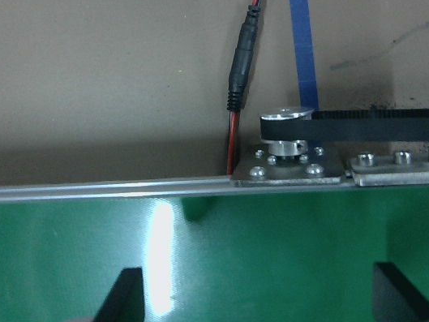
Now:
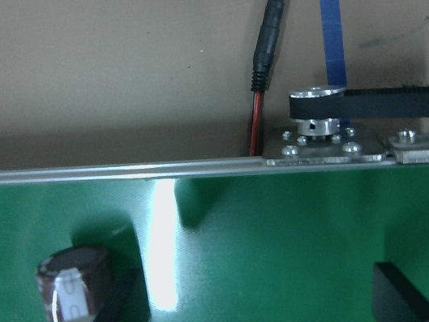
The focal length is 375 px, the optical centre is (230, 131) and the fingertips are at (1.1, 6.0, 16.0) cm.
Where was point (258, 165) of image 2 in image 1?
[227, 186]
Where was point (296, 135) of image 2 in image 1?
[267, 155]
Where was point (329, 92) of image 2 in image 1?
[297, 114]
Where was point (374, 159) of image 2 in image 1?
[333, 181]
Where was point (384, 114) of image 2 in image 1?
[349, 136]
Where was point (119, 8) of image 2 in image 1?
[101, 29]
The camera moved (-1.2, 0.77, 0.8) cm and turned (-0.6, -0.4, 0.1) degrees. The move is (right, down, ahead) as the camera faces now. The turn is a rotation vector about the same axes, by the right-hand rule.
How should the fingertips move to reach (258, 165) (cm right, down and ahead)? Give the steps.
Match in image 1: (227, 186)
Lens distortion: small
With the camera's turn undone = (227, 186) rotated by (0.6, 0.4, -0.1) degrees = (230, 182)
Shift in x = 230 - 258 = -28 px
Pixels from centre = 230 - 230 = 0 px
Depth = (focal length * move right - pixels from centre * move ahead) / shift = (375 * (-1.2) - 0 * 0.8) / (-28) = (-450 - 0) / (-28) = -450 / (-28) = 16.1 cm
Right of the camera = (x - centre x) * depth / focal length = (258 - 230) * 16.1 / 375 = 1.2 cm
Down from the camera = (y - centre y) * depth / focal length = (165 - 131) * 16.1 / 375 = 1.5 cm
Offset = (right, down, depth) - fingertips = (1.2, 1.5, 16.1) - (1.1, 6.0, 16.0) = (0.1, -4.5, 0.1) cm
If I closed now, would that point be between the fingertips? no
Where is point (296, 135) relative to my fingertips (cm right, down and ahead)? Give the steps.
Match in image 1: (267, 155)
Lens distortion: small
With the camera's turn undone = (267, 155) rotated by (0.6, 0.4, -0.1) degrees = (270, 151)
Shift in x = 270 - 296 = -26 px
Pixels from centre = 270 - 230 = 40 px
Depth = (focal length * move right - pixels from centre * move ahead) / shift = (375 * (-1.2) - 40 * 0.8) / (-26) = (-450 - 32) / (-26) = -482 / (-26) = 18.5 cm
Right of the camera = (x - centre x) * depth / focal length = (296 - 230) * 18.5 / 375 = 3.3 cm
Down from the camera = (y - centre y) * depth / focal length = (135 - 131) * 18.5 / 375 = 0.2 cm
Offset = (right, down, depth) - fingertips = (3.3, 0.2, 18.5) - (1.1, 6.0, 16.0) = (2.2, -5.8, 2.5) cm
If I closed now, would that point be between the fingertips? no
